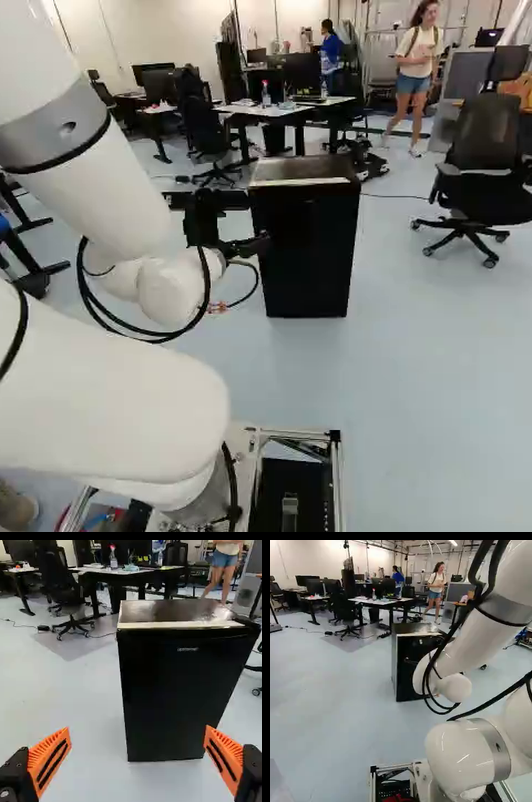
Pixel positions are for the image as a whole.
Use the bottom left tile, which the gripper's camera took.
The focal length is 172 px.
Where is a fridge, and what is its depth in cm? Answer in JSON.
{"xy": [184, 690], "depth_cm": 68.4}
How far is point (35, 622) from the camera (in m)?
2.91
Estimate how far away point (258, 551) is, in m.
2.42
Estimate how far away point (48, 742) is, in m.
0.15
